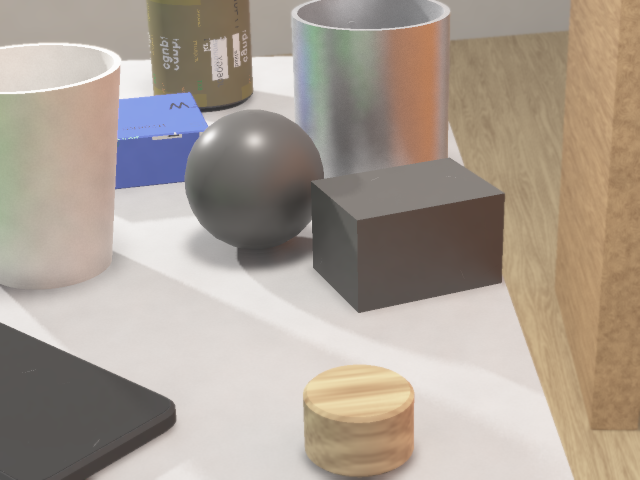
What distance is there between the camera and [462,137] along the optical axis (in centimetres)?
334.5

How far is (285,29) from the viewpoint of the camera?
413.5 cm

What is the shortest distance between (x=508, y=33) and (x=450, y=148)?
12.091 ft

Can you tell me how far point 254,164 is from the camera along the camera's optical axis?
568 mm

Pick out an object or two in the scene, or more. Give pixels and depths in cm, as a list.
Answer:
- cylinder (358, 420): 42.0 cm
- mug (372, 81): 62.4 cm

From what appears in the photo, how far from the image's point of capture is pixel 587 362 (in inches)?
80.45

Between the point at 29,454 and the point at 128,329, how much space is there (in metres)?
0.110

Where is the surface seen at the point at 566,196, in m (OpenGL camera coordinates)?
(0.452, 0.080, -2.305)

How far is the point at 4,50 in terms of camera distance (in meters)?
0.592

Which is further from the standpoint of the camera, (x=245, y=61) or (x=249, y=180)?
(x=245, y=61)

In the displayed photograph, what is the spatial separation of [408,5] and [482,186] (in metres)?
0.162

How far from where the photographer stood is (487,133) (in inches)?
132.70

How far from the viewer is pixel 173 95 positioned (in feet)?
2.452

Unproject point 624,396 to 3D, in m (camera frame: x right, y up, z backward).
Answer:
(0.480, -0.247, -1.980)

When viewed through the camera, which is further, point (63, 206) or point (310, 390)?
point (63, 206)

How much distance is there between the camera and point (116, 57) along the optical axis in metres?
0.572

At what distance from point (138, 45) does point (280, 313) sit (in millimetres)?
3607

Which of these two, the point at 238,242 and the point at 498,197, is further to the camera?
the point at 238,242
